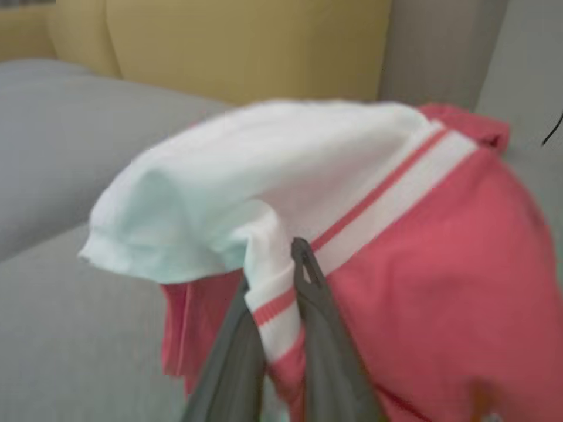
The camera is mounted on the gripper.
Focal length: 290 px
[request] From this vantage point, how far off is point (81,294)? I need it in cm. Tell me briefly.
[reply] By my estimate, point (81,294) is 21.8 centimetres from the camera.
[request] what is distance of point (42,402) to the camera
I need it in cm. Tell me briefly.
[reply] The scene depth at point (42,402) is 14.4 centimetres.
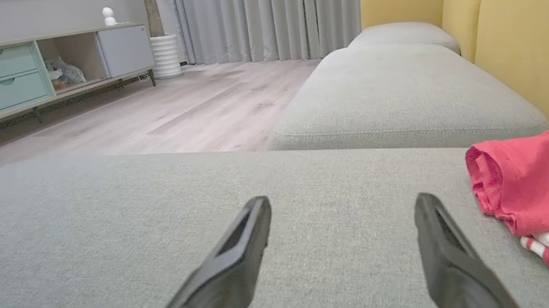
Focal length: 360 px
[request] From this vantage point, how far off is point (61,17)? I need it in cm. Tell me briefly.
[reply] By my estimate, point (61,17) is 287.3 centimetres from the camera.
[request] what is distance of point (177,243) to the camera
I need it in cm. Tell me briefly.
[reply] The scene depth at point (177,243) is 30.8 centimetres.
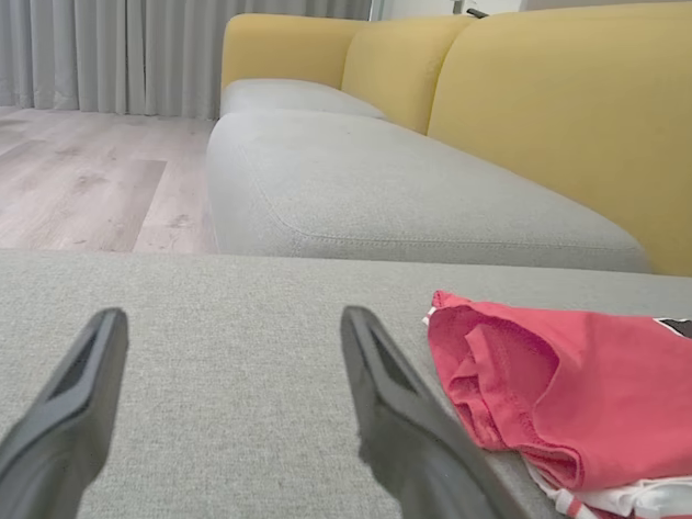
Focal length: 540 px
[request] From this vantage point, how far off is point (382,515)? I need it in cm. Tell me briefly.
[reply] By my estimate, point (382,515) is 22.2 centimetres from the camera.
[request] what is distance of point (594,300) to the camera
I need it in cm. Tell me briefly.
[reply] The scene depth at point (594,300) is 47.2 centimetres.
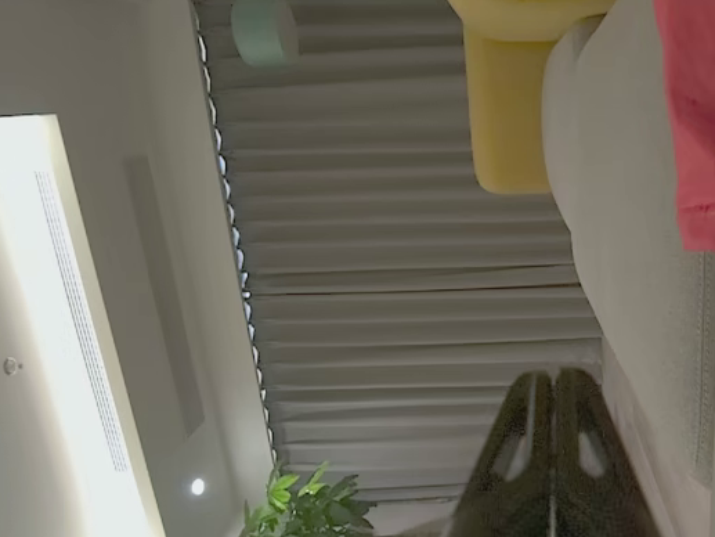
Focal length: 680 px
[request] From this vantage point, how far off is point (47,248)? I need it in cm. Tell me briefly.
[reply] By my estimate, point (47,248) is 332.2 centimetres from the camera.
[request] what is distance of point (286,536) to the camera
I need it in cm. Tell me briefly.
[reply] The scene depth at point (286,536) is 349.0 centimetres.
